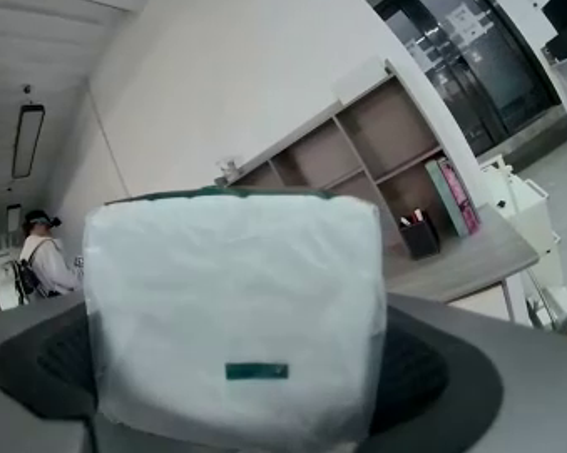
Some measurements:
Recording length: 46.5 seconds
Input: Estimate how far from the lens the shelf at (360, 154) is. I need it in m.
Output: approx. 0.87 metres
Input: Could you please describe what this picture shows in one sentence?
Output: A white, plastic-looking package with a small dark green mark is held close to the camera in a tilted indoor view, with a shelving unit and a person wearing a backpack behind it.
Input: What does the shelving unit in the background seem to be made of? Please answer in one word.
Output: Wood
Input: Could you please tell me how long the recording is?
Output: The recording is 46.5 seconds long.
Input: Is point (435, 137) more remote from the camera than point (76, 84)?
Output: no
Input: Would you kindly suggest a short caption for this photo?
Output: White package held up indoors
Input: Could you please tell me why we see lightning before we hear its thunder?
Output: We see lightning first because light travels much faster than sound.
